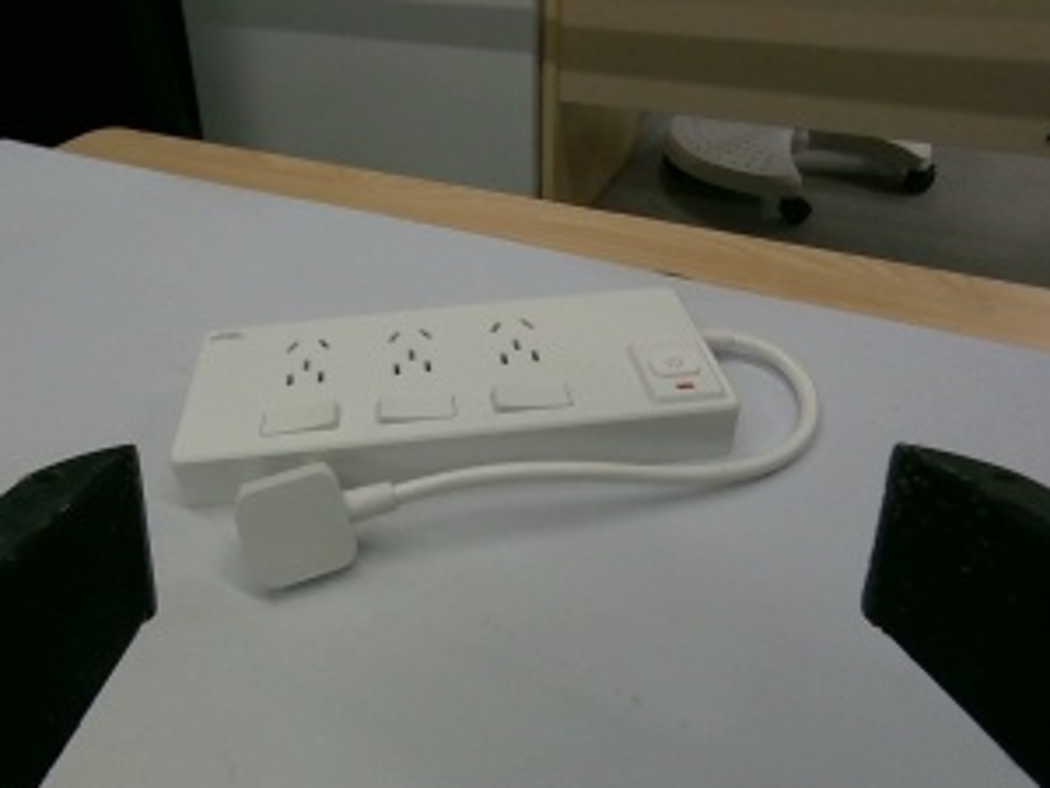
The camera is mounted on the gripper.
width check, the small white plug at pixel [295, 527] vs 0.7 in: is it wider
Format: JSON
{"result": true}
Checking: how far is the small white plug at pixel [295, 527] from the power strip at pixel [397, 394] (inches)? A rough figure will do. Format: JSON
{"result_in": 3}
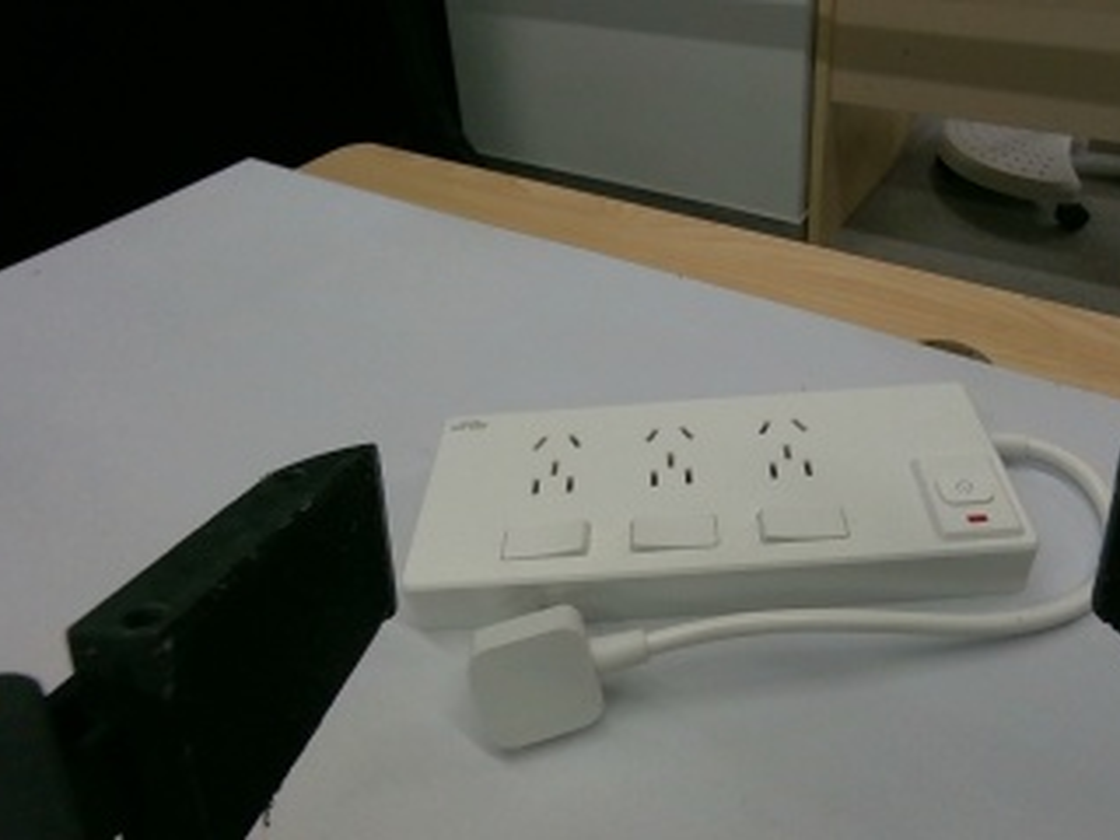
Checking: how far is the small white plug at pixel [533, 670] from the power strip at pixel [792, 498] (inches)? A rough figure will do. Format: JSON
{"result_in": 4}
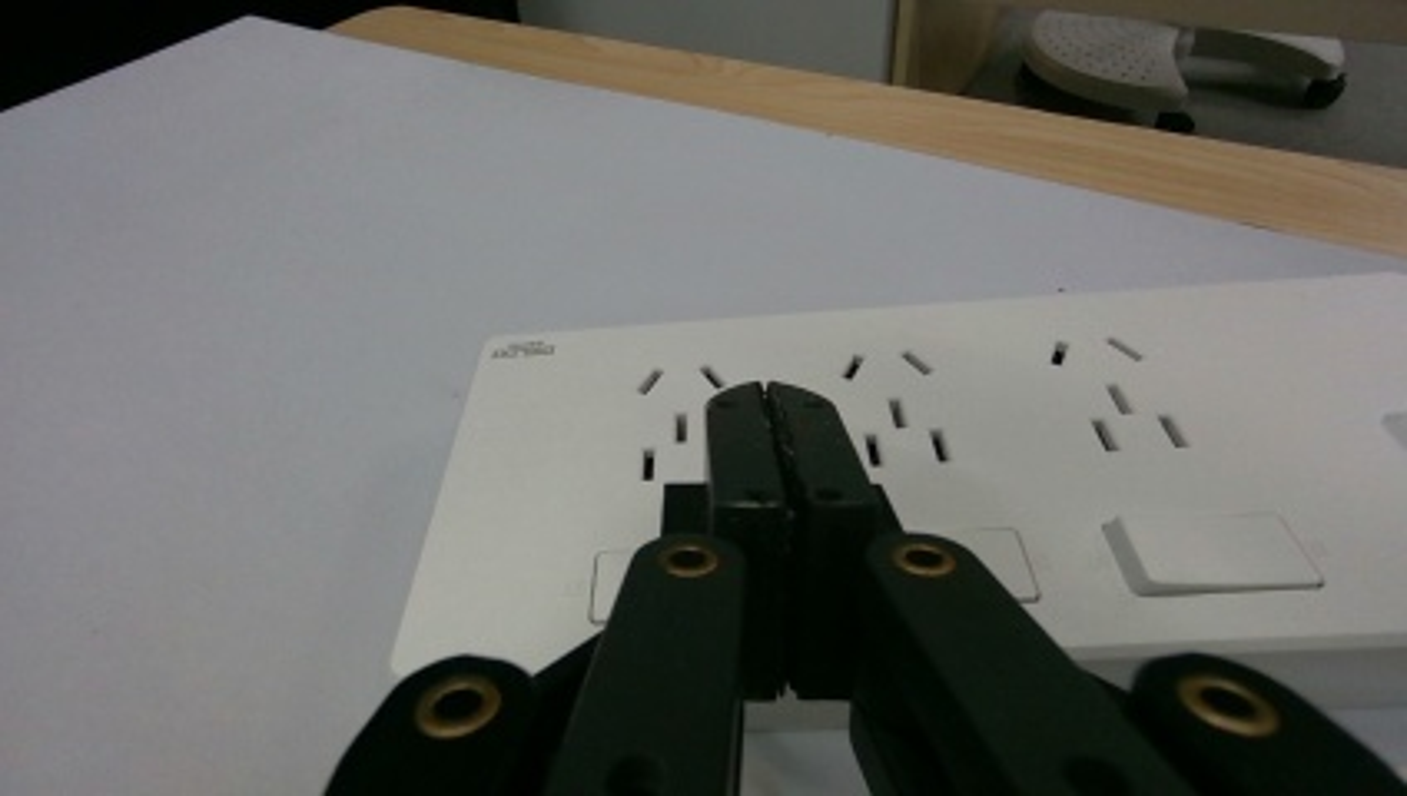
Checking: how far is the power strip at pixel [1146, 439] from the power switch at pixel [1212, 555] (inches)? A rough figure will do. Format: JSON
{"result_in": 1}
